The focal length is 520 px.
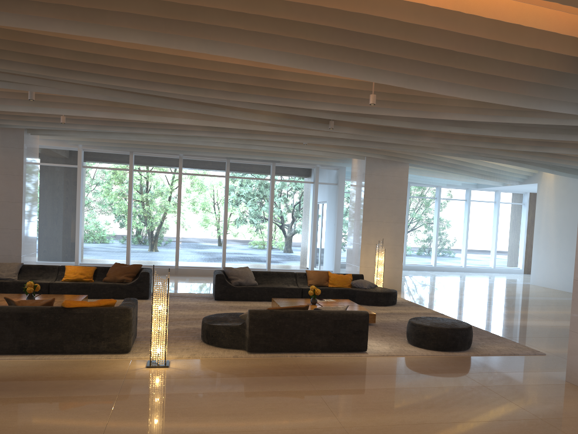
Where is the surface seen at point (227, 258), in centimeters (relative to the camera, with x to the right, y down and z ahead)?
(-187, 126, 1597)

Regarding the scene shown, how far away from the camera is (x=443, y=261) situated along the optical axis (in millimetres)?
21503

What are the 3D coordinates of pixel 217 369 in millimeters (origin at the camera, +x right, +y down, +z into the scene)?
(-838, 1792, 6073)

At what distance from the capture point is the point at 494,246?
21.8 m

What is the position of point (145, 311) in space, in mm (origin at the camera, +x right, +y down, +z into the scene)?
(-2593, 1708, 9407)

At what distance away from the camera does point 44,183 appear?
15.0 metres

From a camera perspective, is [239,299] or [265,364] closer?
[265,364]

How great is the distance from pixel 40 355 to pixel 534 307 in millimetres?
10740

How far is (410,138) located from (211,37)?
19.1 feet

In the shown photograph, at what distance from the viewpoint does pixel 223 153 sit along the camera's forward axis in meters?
15.1

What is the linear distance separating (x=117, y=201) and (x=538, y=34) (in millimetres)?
12383

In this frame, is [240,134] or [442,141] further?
[240,134]

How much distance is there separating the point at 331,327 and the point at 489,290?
9840 millimetres

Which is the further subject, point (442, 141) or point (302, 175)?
point (302, 175)

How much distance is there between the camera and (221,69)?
7.23 metres

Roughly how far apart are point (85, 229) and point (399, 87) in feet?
35.3

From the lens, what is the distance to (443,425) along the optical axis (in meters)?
4.59

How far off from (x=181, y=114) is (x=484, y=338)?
6.70 meters

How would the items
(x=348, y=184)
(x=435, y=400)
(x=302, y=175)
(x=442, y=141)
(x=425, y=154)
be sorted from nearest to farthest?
(x=435, y=400)
(x=442, y=141)
(x=425, y=154)
(x=302, y=175)
(x=348, y=184)

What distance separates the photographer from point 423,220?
70.0 feet

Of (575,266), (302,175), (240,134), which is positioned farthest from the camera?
(302,175)

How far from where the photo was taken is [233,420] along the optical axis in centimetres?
453

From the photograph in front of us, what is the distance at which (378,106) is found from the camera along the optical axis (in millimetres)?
8031
